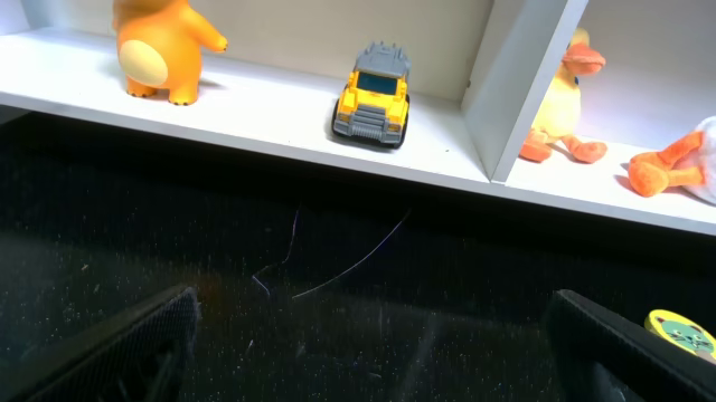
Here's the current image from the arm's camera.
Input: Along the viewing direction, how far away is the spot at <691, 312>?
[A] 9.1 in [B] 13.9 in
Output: B
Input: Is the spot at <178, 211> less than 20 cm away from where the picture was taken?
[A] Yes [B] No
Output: B
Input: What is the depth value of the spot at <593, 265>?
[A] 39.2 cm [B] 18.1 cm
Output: A
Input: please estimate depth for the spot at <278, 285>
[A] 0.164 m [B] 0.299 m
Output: B
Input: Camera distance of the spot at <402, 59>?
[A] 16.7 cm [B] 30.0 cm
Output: B
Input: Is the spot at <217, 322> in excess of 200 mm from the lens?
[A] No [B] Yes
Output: B
